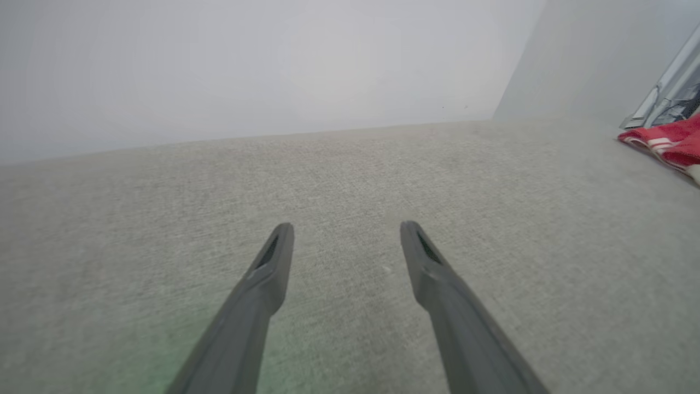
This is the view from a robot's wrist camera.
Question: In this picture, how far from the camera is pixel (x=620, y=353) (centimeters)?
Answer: 11.4 cm

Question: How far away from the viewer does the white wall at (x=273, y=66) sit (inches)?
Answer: 14.7 in

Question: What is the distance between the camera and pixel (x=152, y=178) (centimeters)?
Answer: 19.2 cm

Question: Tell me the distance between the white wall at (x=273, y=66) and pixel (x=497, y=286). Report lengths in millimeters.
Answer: 370 mm

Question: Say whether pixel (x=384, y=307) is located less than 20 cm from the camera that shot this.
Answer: Yes

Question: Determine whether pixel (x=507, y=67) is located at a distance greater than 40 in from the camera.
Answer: No

